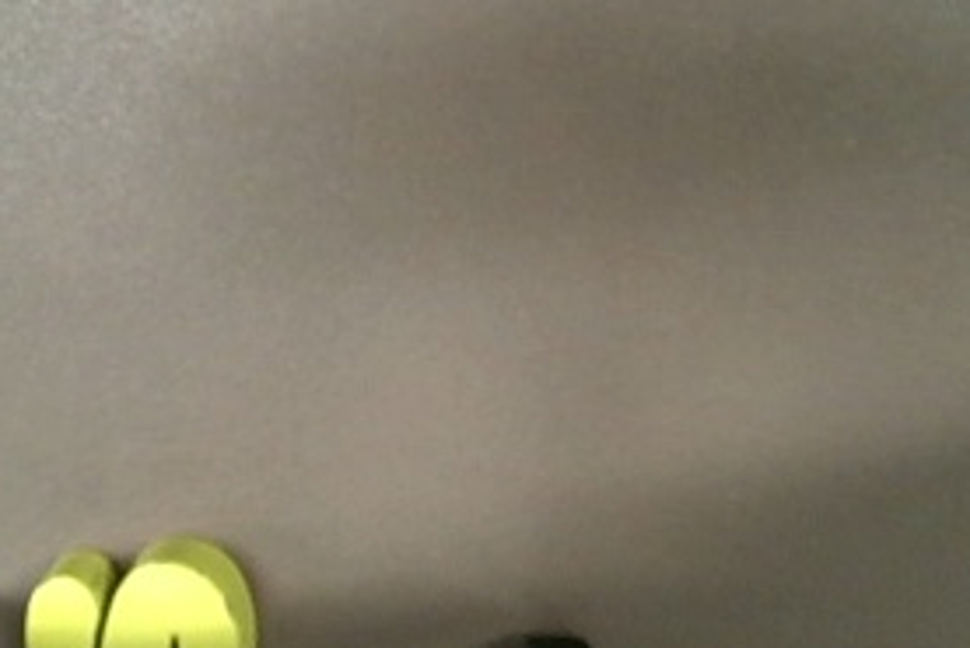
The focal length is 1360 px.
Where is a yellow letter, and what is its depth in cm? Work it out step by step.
Location: (103, 642)
Edge pixels: (26, 635), (253, 635)
Size in pixels = 253 − 26 = 227 px
Physical size ≈ 2.5 cm
Distance from the camera = focal length × physical size / size in pixels = 1360 × 2.5 / 227 = 15.0 cm
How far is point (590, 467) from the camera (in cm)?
14.7
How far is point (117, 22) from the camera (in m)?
0.147
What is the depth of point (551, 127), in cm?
14.3
